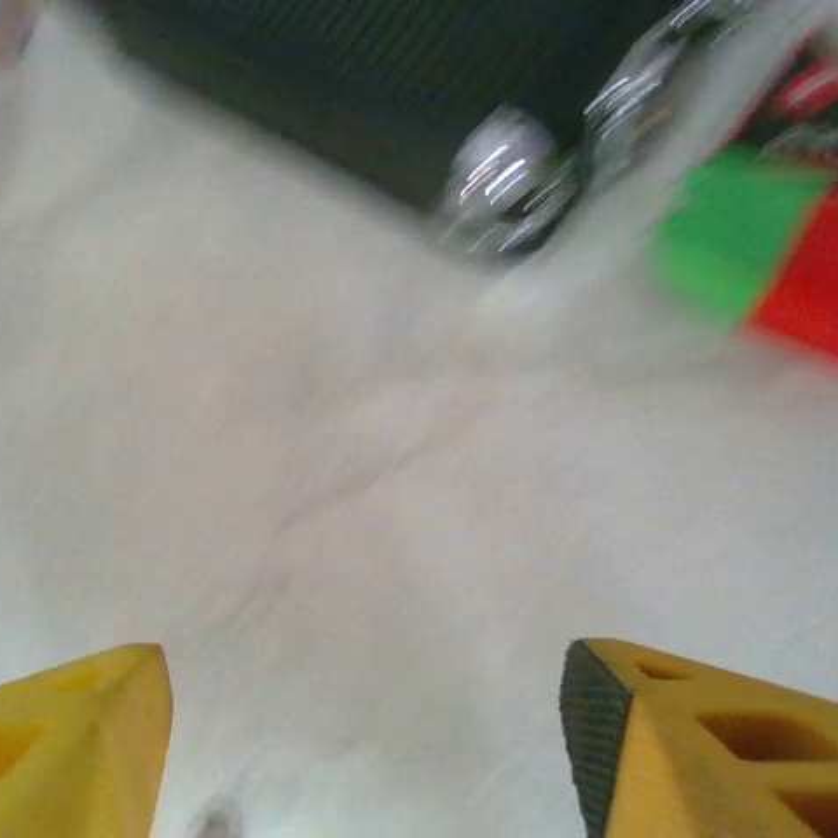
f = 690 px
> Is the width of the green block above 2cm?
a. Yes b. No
a
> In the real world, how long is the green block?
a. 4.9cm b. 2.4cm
a
